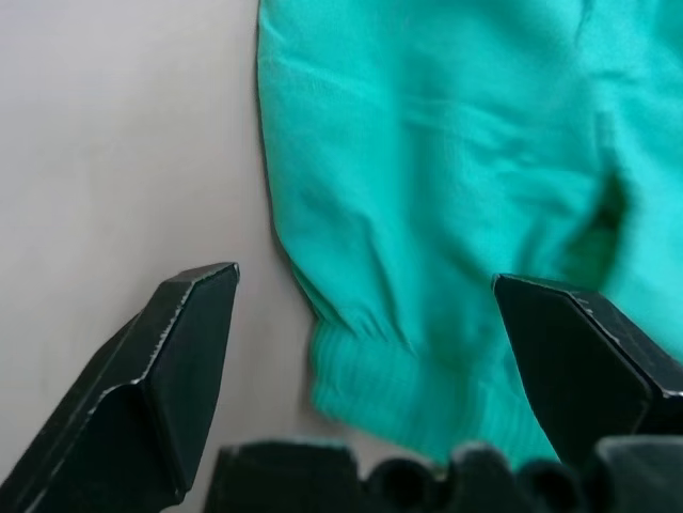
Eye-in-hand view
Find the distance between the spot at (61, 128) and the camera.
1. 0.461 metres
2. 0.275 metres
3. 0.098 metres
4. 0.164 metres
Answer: 3
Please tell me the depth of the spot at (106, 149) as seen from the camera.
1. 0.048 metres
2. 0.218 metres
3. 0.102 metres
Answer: 3
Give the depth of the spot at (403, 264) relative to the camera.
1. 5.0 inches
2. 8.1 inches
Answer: 1
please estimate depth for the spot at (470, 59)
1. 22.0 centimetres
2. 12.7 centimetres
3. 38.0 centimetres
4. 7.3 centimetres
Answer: 2
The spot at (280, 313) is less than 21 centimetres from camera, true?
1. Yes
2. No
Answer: 1
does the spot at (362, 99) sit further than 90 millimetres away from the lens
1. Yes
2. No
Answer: 1
